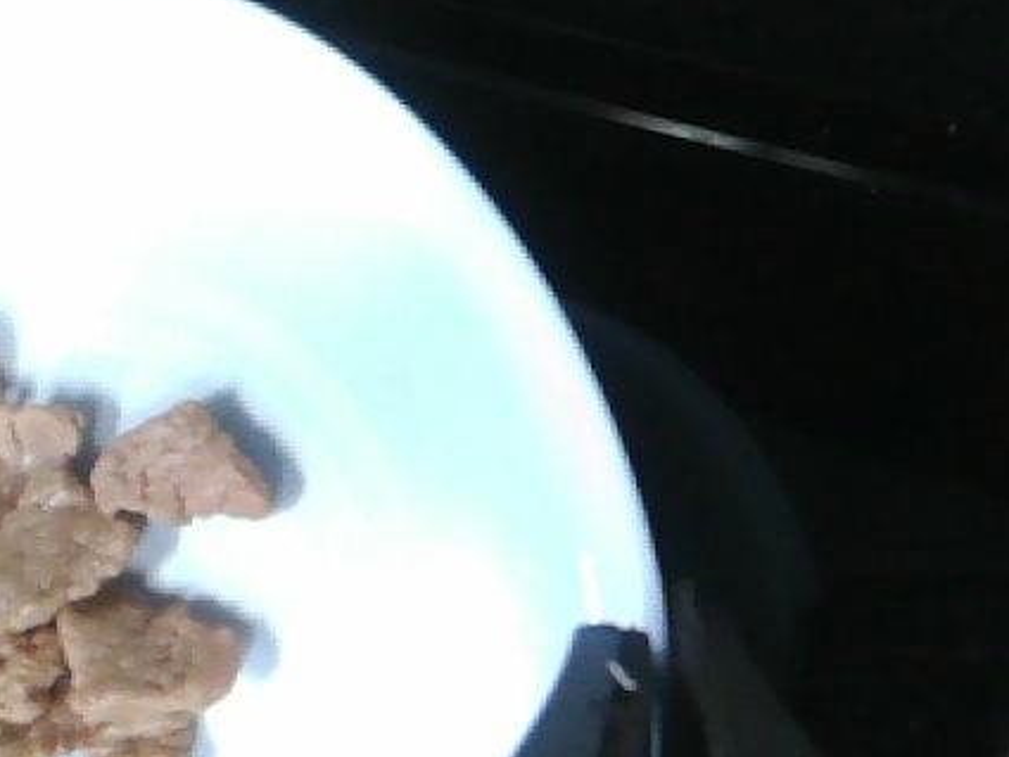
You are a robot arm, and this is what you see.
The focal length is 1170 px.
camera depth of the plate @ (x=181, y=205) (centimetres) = 14
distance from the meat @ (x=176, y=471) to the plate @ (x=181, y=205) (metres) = 0.03
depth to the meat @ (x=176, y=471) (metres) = 0.15
